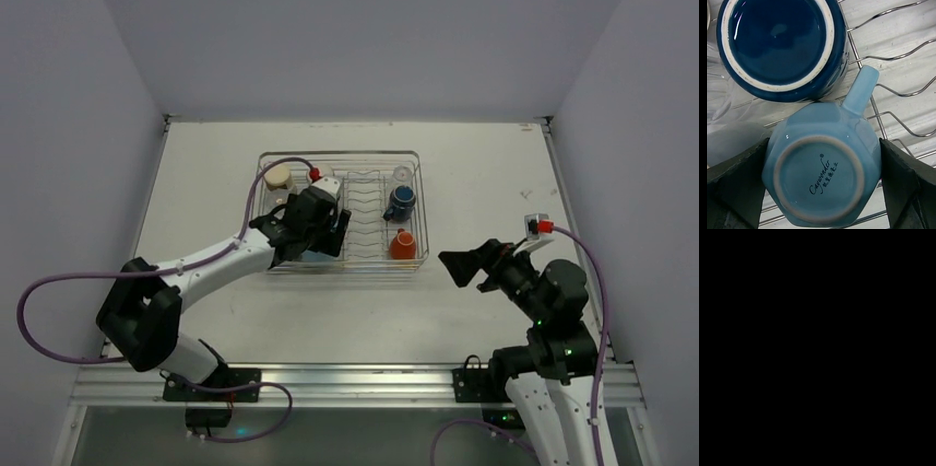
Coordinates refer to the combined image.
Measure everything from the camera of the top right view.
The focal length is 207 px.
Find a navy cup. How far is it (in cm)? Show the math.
Pixel: (782, 39)
Opposite edges: (718, 47), (845, 47)
Span in the image = 845 - 718 = 127 px
True span ≈ 7.9 cm
Depth = focal length * true span / span in the image = 207 * 7.9 / 127 = 12.9 cm
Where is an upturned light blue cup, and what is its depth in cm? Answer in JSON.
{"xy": [822, 174], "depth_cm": 10.9}
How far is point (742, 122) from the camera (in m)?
0.234
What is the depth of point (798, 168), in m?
0.109
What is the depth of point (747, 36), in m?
0.126
